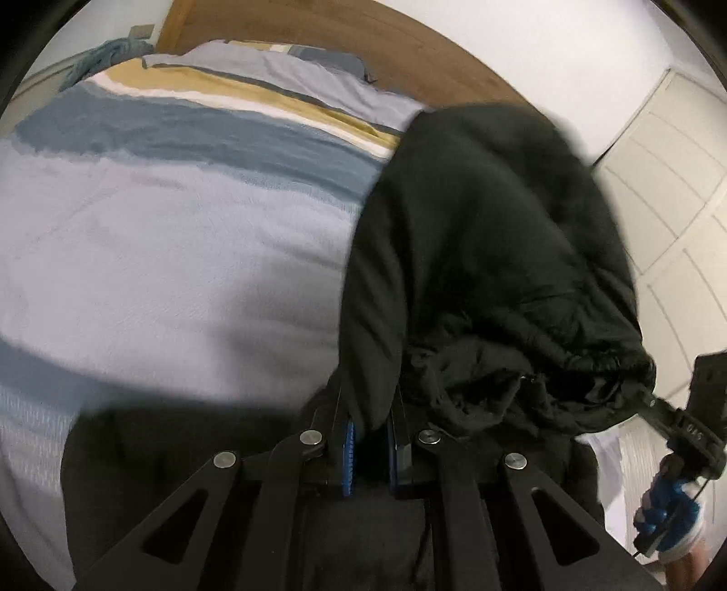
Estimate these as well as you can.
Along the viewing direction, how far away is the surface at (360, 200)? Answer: In camera coordinates, the surface at (360, 200) has a depth of 454 millimeters.
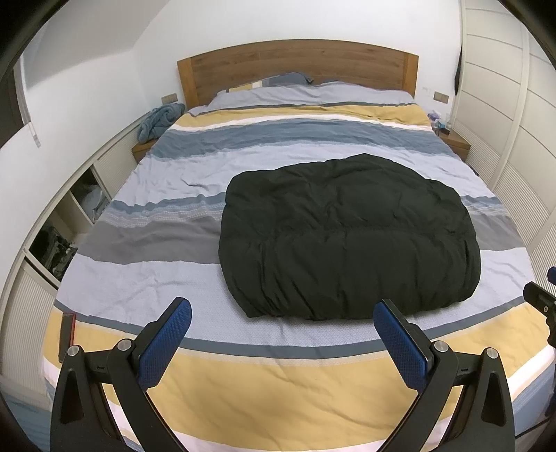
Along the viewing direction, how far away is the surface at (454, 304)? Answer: In camera coordinates, the surface at (454, 304) has a depth of 344 millimeters.
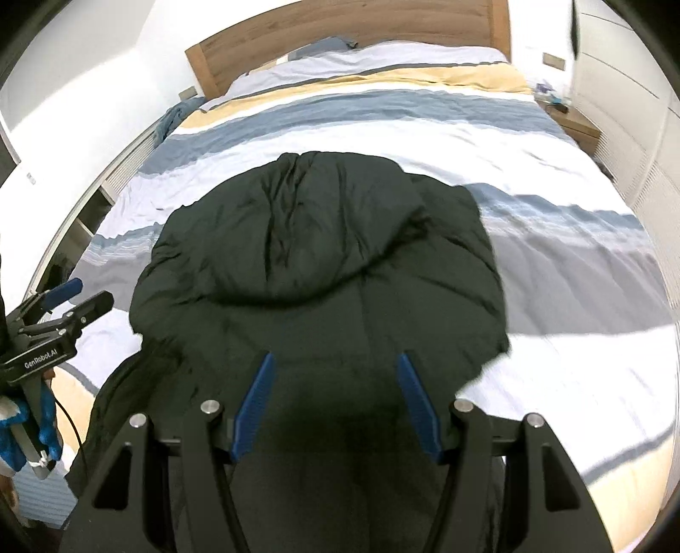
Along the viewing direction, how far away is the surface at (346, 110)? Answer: In camera coordinates, the surface at (346, 110) has a depth of 654 millimeters.
